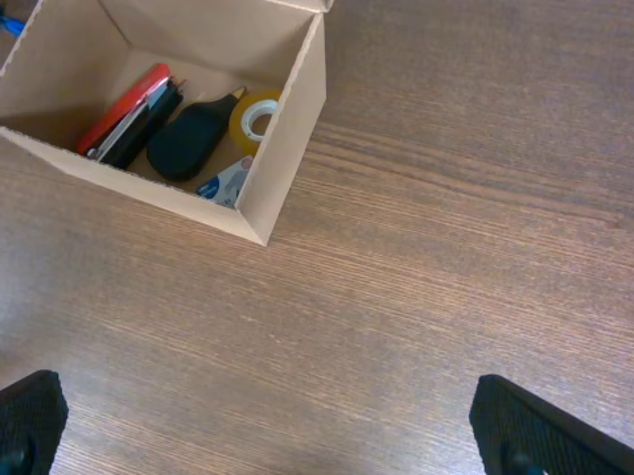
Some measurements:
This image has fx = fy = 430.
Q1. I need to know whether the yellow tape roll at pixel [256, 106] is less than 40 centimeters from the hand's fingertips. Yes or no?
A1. Yes.

